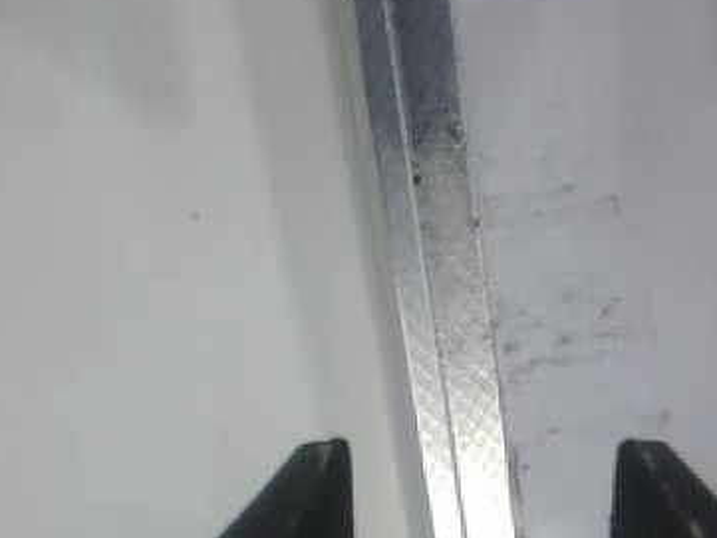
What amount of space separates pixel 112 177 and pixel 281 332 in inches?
1.54

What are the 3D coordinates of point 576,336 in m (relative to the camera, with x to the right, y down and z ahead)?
(0.040, 0.013, 0.177)

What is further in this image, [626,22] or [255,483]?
[255,483]

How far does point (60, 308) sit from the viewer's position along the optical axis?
0.17m

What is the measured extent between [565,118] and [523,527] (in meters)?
0.08

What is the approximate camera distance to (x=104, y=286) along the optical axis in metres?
0.17

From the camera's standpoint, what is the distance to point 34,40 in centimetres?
15.2

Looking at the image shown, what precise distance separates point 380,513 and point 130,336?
6.1 cm

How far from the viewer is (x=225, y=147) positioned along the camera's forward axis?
0.16 meters

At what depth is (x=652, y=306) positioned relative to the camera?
7.00 inches

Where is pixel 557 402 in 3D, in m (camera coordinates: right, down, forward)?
(0.037, 0.025, 0.182)

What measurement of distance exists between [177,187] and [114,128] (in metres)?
0.01

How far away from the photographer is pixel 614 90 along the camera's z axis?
161mm

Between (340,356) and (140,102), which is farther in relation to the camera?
(340,356)

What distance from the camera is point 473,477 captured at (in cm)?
18.5

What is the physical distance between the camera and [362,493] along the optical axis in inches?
7.56

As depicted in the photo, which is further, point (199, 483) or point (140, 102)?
point (199, 483)

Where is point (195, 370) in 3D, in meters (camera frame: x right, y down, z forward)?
(-0.028, 0.018, 0.177)

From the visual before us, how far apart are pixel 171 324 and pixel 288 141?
1.48 inches

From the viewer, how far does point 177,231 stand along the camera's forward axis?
167mm
